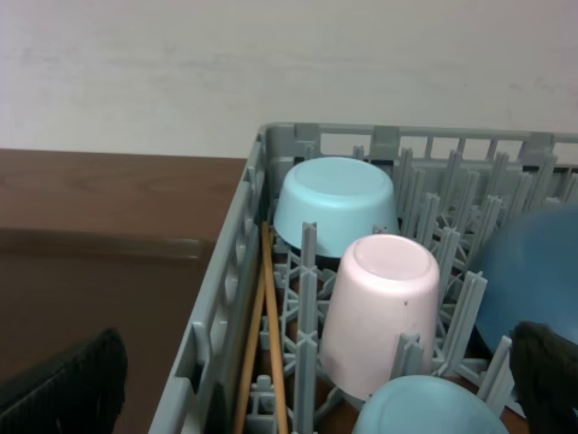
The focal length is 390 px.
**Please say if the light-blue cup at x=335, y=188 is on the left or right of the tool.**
right

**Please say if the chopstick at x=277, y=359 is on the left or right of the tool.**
left

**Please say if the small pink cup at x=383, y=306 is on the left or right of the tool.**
right

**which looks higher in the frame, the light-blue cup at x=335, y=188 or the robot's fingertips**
the light-blue cup at x=335, y=188

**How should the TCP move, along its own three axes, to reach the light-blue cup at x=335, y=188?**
0.8 inches to the right; 1.8 inches down; 9.3 inches forward

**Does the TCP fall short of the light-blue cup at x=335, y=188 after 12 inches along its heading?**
nope

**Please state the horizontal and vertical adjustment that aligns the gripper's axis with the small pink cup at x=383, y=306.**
1.5 inches to the right; 2.4 inches down

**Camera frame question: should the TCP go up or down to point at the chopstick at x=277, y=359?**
down

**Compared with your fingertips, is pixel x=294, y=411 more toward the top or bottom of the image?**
bottom

